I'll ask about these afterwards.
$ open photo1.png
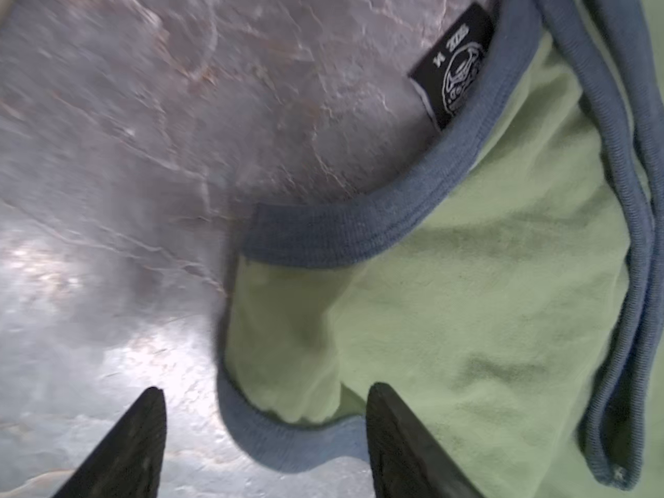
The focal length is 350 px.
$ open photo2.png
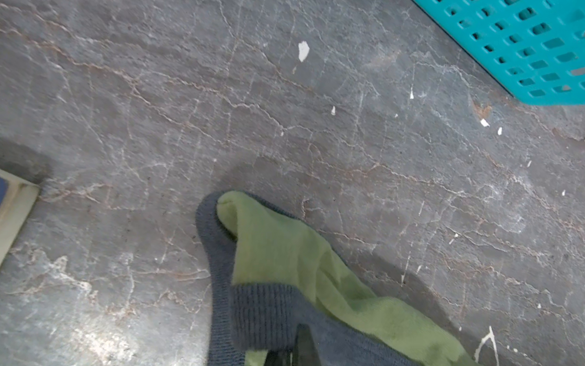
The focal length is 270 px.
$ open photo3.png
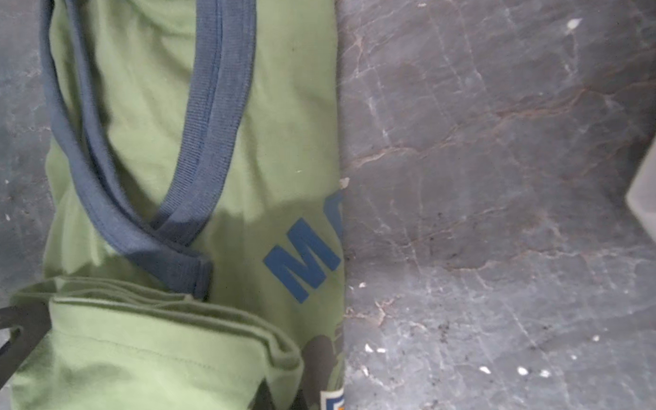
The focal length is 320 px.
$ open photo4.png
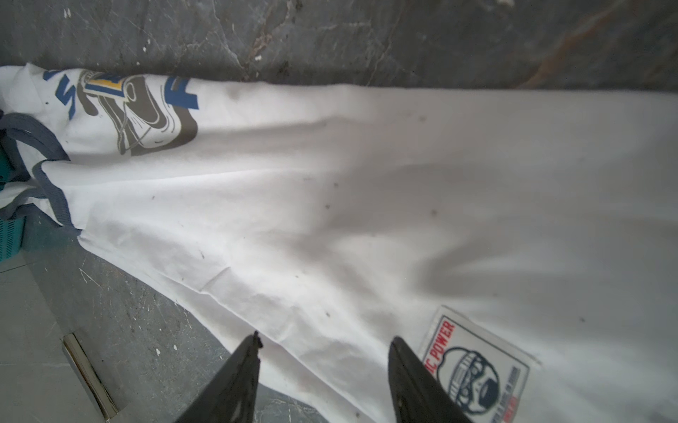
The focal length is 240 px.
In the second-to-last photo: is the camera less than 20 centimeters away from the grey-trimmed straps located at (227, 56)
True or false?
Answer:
True
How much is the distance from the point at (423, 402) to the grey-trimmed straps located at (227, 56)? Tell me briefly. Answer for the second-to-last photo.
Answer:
17.7 centimeters or so.
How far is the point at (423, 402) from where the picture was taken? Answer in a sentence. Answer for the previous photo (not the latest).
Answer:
I'd say 14.5 centimeters.
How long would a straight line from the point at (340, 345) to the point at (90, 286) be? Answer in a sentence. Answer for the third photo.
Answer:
I'd say 13.2 centimeters.
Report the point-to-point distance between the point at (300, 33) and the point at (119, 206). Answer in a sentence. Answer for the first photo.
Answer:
The distance is about 8.0 centimeters.
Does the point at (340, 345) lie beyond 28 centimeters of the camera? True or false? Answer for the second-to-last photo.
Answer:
False
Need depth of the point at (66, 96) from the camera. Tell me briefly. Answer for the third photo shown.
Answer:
Depth: 17.8 centimeters.
